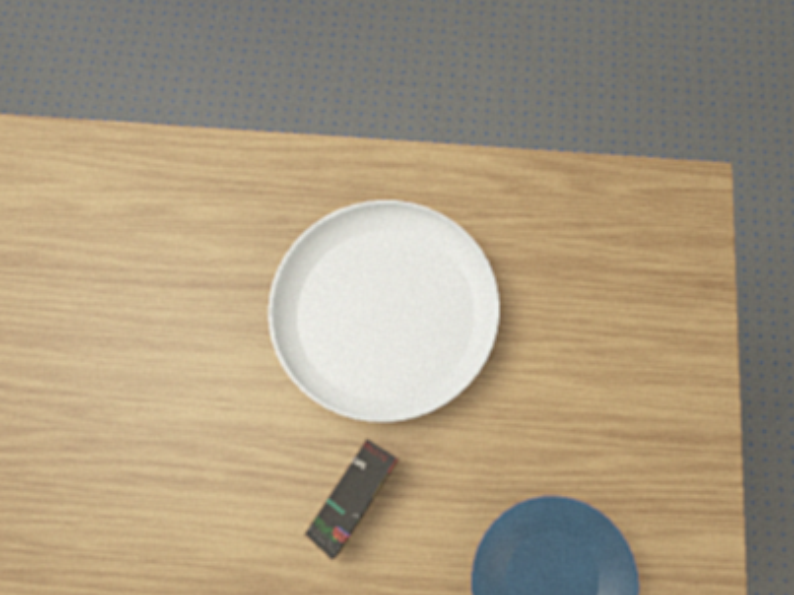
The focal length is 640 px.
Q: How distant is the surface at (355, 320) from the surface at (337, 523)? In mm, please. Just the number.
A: 241
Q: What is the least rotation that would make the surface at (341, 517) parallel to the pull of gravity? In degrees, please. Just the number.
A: 51
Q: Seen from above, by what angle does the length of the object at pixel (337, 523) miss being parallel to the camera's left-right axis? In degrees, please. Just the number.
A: 57
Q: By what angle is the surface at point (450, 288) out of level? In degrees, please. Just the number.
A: 0
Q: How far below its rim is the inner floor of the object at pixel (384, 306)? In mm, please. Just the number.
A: 28
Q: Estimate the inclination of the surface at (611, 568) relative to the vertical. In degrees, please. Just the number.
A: 67
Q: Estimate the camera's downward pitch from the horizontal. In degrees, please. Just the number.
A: 72
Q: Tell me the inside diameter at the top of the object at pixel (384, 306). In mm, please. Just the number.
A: 268
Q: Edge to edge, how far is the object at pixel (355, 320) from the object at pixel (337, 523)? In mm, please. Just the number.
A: 29
